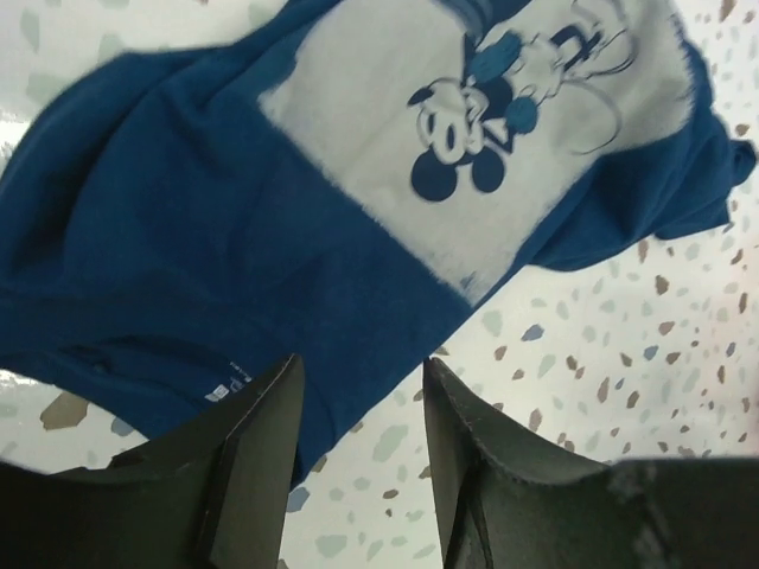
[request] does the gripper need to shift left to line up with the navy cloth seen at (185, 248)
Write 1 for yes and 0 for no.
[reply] 1
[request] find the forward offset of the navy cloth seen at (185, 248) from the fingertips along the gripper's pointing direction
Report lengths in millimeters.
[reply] 67
